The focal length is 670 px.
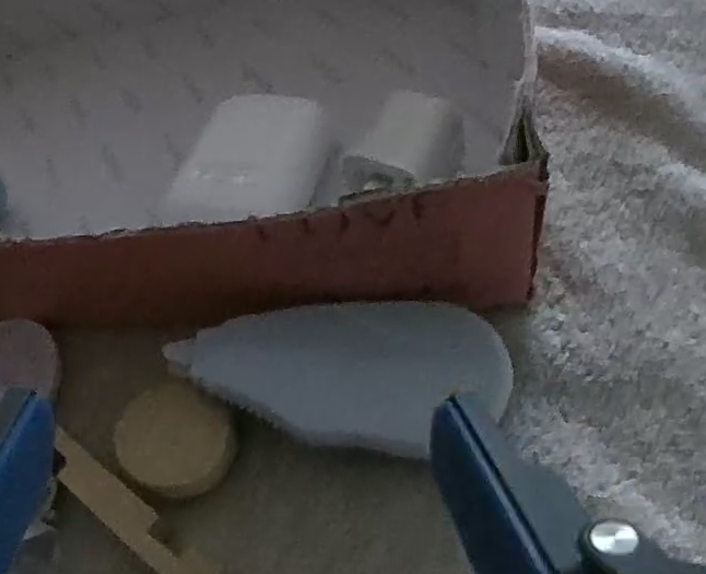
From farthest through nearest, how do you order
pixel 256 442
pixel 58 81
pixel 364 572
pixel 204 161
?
pixel 58 81, pixel 204 161, pixel 256 442, pixel 364 572

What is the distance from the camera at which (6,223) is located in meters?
0.23

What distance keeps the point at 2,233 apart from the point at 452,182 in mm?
178

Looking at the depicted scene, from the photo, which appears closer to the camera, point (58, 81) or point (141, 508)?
point (141, 508)

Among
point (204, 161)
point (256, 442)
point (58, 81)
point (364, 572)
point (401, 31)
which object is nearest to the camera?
point (364, 572)

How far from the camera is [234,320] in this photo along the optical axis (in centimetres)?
16.9

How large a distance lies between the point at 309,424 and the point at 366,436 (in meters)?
0.01

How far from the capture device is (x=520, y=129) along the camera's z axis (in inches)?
5.64

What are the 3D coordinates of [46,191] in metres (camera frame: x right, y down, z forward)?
(-0.117, -0.036, 0.236)

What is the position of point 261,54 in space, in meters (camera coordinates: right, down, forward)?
(-0.035, -0.093, 0.256)

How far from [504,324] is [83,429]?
0.401ft

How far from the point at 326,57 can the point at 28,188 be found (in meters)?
0.13

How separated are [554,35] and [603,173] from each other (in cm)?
6.4

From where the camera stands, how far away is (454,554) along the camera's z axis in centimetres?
14.8

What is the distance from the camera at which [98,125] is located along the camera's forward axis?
25.1 centimetres

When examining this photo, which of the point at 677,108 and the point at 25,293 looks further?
the point at 677,108

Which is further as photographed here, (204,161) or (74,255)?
(204,161)

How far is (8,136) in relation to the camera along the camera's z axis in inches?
10.29

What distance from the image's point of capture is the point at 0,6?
0.906 feet

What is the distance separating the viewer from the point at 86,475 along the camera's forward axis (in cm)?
16.2

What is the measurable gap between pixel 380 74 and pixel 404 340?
0.12 meters

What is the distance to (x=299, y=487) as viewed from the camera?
0.536 ft

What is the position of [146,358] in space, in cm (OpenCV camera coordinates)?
(-6.0, 2.1, 19.0)
